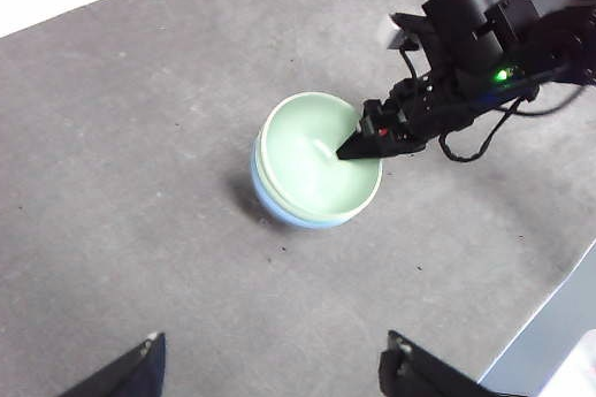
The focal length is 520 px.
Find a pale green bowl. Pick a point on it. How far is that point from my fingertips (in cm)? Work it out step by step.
Where the fingertips would meet: pixel (274, 350), depth ≈ 13.3 cm
Pale green bowl: pixel (319, 186), depth ≈ 59.1 cm
Forward = object depth - fingertip depth = 59.1 - 13.3 = 45.8 cm
Right of the fingertips ≈ 5.0 cm
Down from the fingertips ≈ -9.2 cm
Total distance = √(forward² + right² + down²) = √(45.8² + 5.0² + (-9.2)²) = 47.0 cm
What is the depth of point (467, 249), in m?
0.667
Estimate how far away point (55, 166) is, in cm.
66.2
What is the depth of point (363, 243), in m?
0.650
